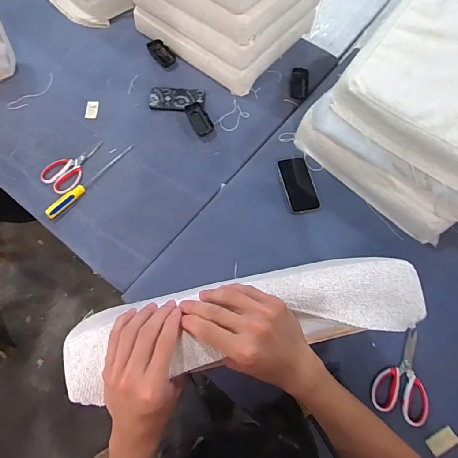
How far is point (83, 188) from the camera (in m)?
0.929
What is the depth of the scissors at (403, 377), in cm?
74.6
